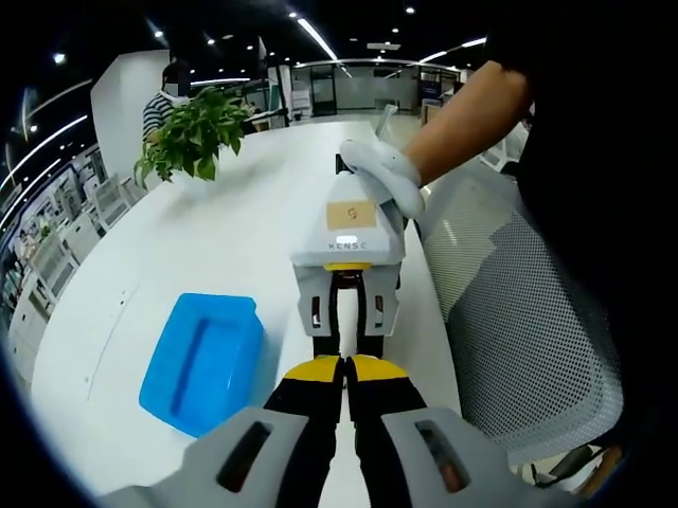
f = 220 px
Which is nearer to us in this shot, the spot at column 400, row 130 or the spot at column 486, row 168?
A) the spot at column 486, row 168
B) the spot at column 400, row 130

A

If you measured from the camera, would the spot at column 359, row 109 or the spot at column 396, row 166 be closer?
A) the spot at column 396, row 166
B) the spot at column 359, row 109

A

Figure out whether the spot at column 257, row 196 or the spot at column 353, row 143 is nearer the camera.
A) the spot at column 353, row 143
B) the spot at column 257, row 196

A

From where this photo was taken, how far away is the spot at column 362, row 227?
A) 350 millimetres
B) 198 millimetres
C) 112 millimetres

C

Taking depth into account, what's the distance between the spot at column 353, row 143 and the spot at column 362, row 227?
A) 49 millimetres
B) 104 millimetres

A

Let me check the distance from the spot at column 486, row 168 to the spot at column 359, row 109.
A) 6354 millimetres
B) 13543 millimetres

A

